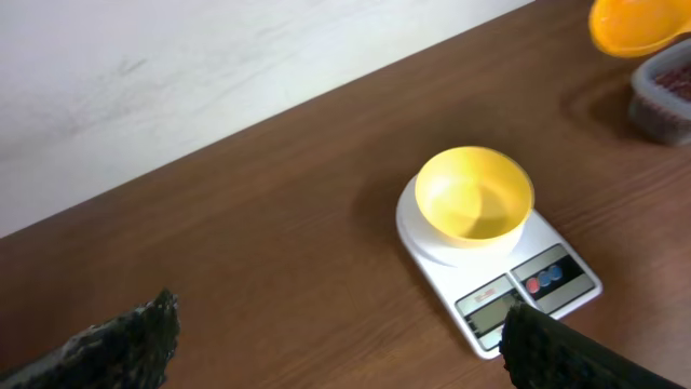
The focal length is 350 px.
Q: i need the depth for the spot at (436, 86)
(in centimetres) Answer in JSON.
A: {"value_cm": 59.5}
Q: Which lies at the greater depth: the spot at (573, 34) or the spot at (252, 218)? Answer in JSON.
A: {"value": "spot at (573, 34)"}
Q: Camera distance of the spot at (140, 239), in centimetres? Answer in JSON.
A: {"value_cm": 51.3}
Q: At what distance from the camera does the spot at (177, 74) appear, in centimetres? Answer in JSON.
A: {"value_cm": 49.5}
